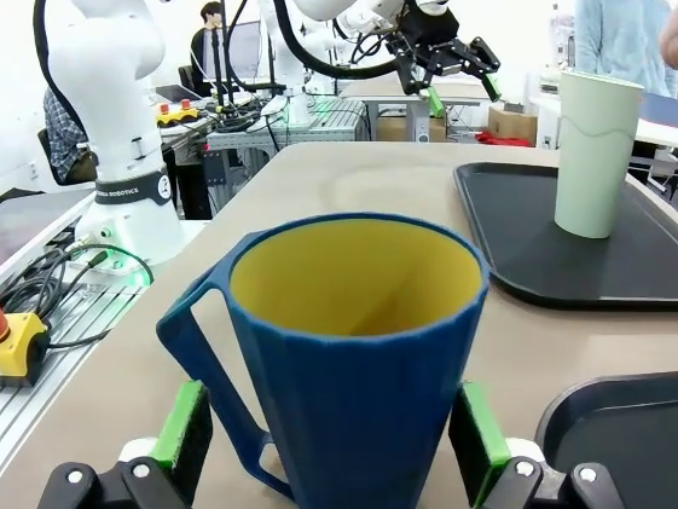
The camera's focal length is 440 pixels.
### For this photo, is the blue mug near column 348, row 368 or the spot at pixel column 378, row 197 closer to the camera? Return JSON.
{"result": "blue mug near column 348, row 368"}

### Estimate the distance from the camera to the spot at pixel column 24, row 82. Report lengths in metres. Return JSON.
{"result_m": 2.39}

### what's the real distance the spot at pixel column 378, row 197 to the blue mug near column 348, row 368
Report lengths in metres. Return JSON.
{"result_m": 0.42}

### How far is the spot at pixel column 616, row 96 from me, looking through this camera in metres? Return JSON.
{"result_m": 0.32}

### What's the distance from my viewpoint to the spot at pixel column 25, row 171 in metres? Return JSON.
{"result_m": 2.49}

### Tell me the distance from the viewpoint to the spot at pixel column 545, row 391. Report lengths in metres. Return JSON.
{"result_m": 0.23}

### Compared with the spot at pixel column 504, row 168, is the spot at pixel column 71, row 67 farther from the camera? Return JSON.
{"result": false}

